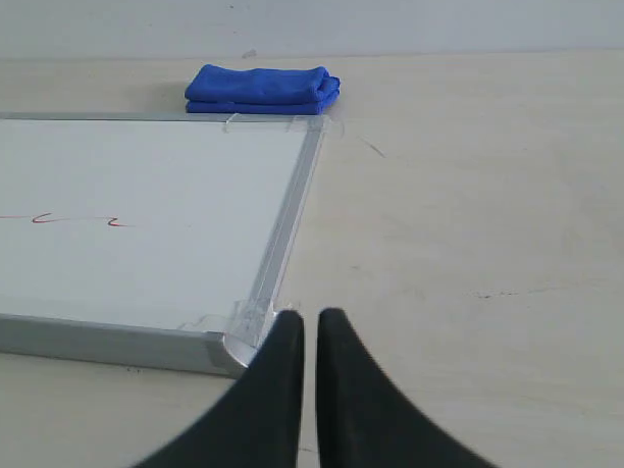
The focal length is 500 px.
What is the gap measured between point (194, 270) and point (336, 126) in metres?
0.23

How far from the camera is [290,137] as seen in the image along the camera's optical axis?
49.8cm

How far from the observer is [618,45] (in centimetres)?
58.5

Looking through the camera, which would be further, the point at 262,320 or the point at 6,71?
the point at 6,71

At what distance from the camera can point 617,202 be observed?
0.39 meters

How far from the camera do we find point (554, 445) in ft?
0.85

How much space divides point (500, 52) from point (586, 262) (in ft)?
1.19

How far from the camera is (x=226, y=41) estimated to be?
0.65 metres

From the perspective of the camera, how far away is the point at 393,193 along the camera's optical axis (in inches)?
16.59

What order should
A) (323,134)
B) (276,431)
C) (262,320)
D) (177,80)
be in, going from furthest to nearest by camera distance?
(177,80) > (323,134) > (262,320) > (276,431)

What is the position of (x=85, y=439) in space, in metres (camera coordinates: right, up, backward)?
(-0.123, -0.111, -0.281)

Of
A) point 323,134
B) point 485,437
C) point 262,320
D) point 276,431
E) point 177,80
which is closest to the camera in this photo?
point 276,431

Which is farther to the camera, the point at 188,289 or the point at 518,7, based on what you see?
the point at 518,7

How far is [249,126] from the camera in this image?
52.0 cm

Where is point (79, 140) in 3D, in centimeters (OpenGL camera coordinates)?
(-24.3, 9.8, -52.4)

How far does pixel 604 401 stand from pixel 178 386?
23.4 centimetres

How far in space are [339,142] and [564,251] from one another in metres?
0.23

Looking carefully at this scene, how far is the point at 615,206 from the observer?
386mm

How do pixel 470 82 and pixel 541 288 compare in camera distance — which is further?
pixel 470 82

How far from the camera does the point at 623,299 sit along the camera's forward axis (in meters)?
0.32

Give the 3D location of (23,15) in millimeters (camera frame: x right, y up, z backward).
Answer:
(-377, 286, -653)

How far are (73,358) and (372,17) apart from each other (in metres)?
0.49

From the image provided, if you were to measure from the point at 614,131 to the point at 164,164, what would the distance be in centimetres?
42.0
